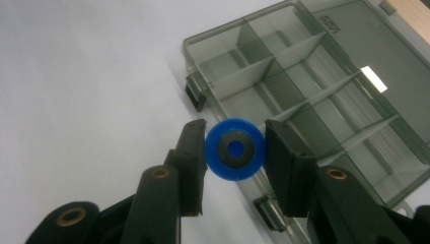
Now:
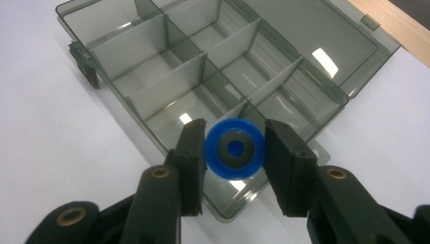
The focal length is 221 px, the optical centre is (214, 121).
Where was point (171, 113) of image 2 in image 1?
hidden
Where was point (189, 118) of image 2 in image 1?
hidden
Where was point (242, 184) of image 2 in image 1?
hidden
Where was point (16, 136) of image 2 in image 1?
[132, 145]
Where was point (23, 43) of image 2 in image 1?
[138, 60]
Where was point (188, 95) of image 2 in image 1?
hidden
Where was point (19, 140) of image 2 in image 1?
[134, 149]
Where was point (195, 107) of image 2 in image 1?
hidden
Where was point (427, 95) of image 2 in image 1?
out of view
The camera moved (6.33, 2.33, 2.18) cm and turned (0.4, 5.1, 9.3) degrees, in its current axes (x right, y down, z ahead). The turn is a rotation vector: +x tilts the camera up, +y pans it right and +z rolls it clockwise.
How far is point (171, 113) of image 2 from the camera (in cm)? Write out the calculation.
Same point in image 1: hidden, so can't triangulate
Depth by eye ≈ 18.4 cm
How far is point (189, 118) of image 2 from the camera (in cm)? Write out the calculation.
Same point in image 1: hidden, so can't triangulate
Depth by eye ≈ 18.5 cm
